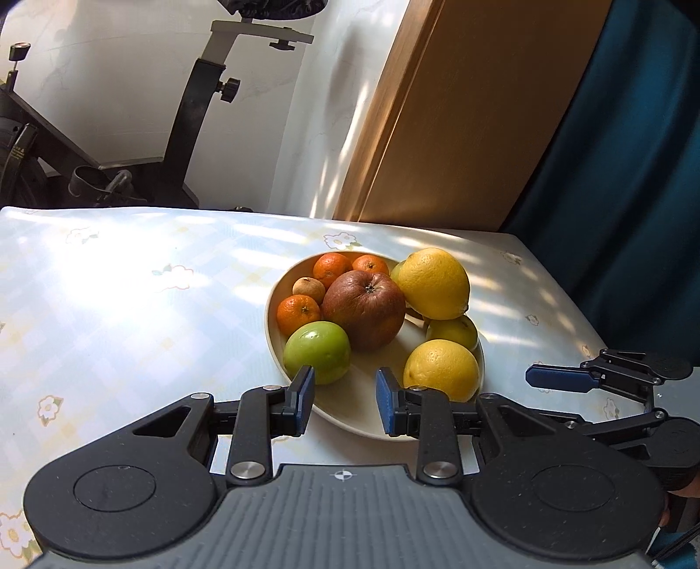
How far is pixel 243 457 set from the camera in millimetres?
66

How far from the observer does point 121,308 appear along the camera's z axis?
9.24 inches

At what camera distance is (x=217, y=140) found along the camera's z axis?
85.4 cm

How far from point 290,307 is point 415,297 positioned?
0.099m

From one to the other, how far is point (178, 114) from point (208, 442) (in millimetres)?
671

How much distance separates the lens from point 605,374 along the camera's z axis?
0.179 m

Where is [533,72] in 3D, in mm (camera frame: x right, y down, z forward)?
(282, -332, 339)

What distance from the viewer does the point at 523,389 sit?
300 millimetres

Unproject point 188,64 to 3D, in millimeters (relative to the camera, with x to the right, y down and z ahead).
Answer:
(-423, -630, 651)

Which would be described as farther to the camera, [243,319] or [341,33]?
[341,33]

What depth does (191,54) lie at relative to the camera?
63.1 cm

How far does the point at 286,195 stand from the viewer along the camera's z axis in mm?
881

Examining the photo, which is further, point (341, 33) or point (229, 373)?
point (341, 33)

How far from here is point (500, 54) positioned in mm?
313

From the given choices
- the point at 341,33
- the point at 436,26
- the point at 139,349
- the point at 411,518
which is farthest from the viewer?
the point at 341,33

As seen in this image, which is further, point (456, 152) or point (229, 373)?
point (456, 152)

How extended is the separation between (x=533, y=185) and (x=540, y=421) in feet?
1.947

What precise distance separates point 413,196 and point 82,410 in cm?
48.3

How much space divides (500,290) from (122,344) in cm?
44.6

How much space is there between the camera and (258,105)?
32.19 inches

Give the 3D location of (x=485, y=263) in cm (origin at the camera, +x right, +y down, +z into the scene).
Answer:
(21.3, -4.8, 46.0)

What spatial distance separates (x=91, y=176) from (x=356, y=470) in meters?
0.625

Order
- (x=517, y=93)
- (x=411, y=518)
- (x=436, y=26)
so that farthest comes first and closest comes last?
(x=517, y=93) > (x=436, y=26) > (x=411, y=518)
